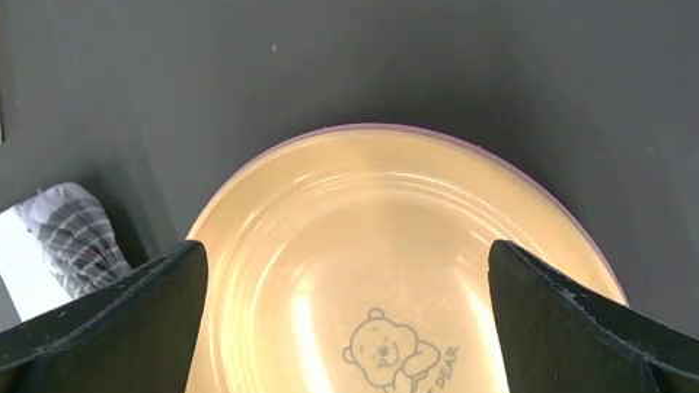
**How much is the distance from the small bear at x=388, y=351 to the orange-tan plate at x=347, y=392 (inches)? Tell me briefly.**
Somewhere around 1.1in.

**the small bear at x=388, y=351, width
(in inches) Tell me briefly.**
roughly 1.3in

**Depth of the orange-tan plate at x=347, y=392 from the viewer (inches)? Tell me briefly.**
9.9in from the camera.

